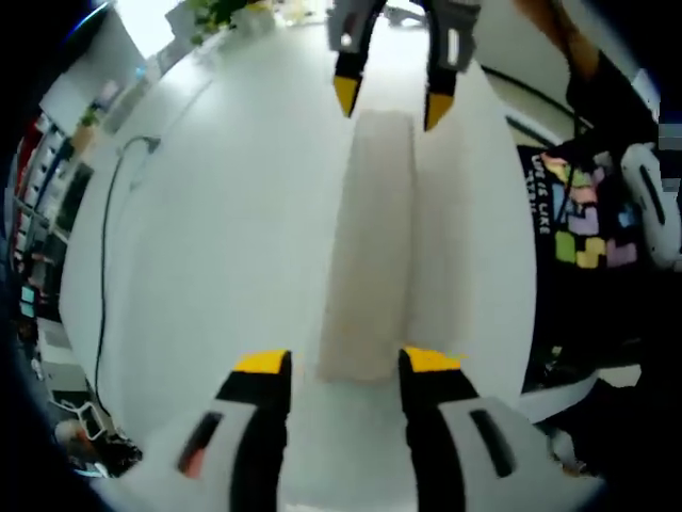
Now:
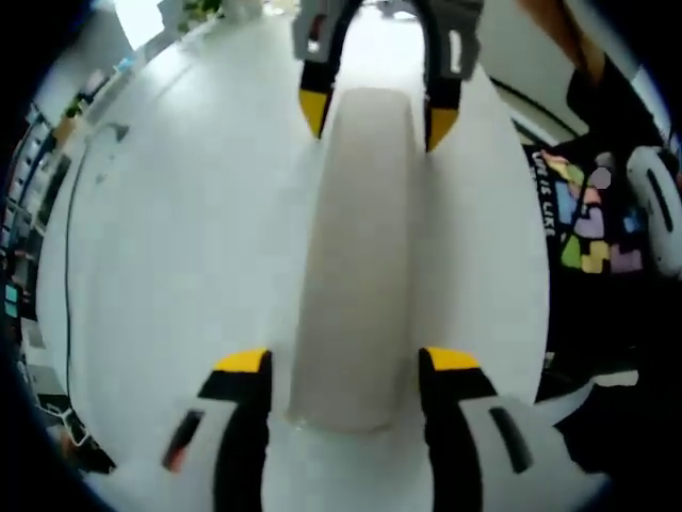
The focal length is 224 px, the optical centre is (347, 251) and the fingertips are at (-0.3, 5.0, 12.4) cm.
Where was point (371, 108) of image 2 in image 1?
[383, 128]
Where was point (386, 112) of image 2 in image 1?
[395, 128]
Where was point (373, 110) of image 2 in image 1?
[385, 130]
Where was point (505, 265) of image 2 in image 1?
[498, 262]
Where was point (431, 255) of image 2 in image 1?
[435, 253]
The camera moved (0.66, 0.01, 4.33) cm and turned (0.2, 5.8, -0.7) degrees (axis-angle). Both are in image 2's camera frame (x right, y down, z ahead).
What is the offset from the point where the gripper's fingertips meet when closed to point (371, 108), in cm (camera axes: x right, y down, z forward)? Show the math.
Same point in image 1: (383, 128)
Lens distortion: too large to triangulate
Depth by eye ≈ 13.2 cm
Right of the camera ≈ 1.6 cm
Down from the camera ≈ -10.0 cm
Offset = (right, down, depth) - fingertips = (1.6, -10.0, 13.2) - (-0.3, 5.0, 12.4) = (1.9, -15.0, 0.8) cm
Would the fingertips close on that exact spot? no
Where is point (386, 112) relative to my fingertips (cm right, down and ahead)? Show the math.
Same point in image 1: (395, 128)
Lens distortion: too large to triangulate
Depth by eye ≈ 13.0 cm
Right of the camera ≈ 2.6 cm
Down from the camera ≈ -9.5 cm
Offset = (right, down, depth) - fingertips = (2.6, -9.5, 13.0) - (-0.3, 5.0, 12.4) = (2.9, -14.5, 0.6) cm
Would the fingertips close on that exact spot? no
